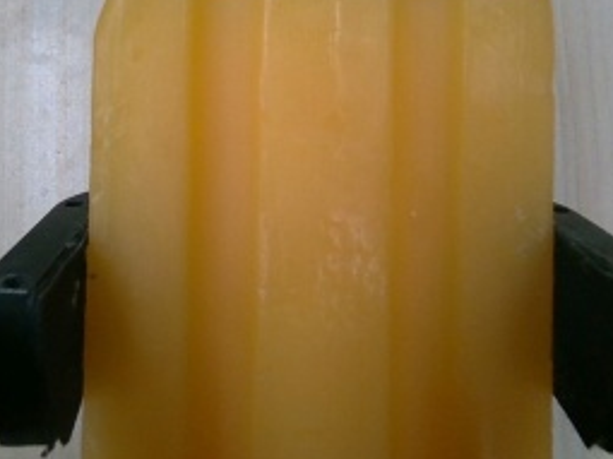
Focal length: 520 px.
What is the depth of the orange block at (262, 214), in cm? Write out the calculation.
Real size ≈ 6.9 cm
Edges: (89, 213), (548, 217)
Size in pixels = sqrt((548 - 89)^2 + (217 - 213)^2) = 459 px
Depth = focal length * real size / size in pixels = 520 * 6.9 / 459 = 7.8 cm
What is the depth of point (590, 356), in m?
0.071
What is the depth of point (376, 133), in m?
0.076
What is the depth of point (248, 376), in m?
0.074
